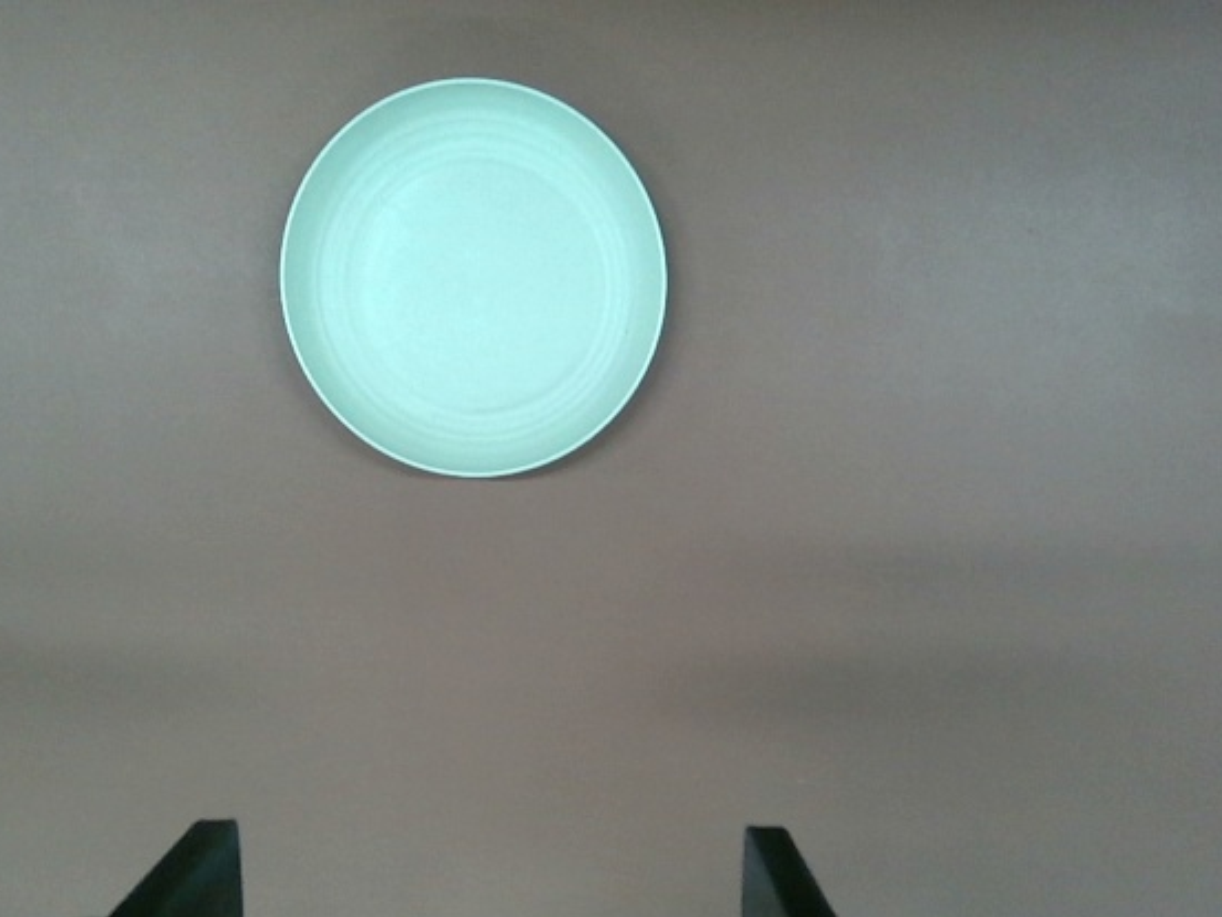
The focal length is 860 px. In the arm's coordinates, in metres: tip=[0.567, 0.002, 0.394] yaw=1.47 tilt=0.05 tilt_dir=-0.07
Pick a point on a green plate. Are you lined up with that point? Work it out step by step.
Green plate: at (478, 277)
Going straight down, the gripper lands at: (531, 525)
Error right in the image ~ -0.029 m
Error up in the image ~ 0.154 m
Image right, in the arm's axes = (cos(yaw), sin(yaw)) = (cos(1.47), sin(1.47)) = (0.101, 0.995)
Image up, in the arm's axes = (-sin(yaw), cos(yaw)) = (-0.995, 0.101)
Move = error right * image right + error up * image up = -0.029 * (0.101, 0.995) + 0.154 * (-0.995, 0.101) = (-0.156, -0.013) m
Goal = tip + move = (0.567, 0.002) + (-0.156, -0.013) = (0.411, -0.011) m
Distance to move = sqrt((-0.156)**2 + (-0.013)**2) = 0.157 m
Lined up (within 0.02 m)? 0.157 >= 0.02, so no
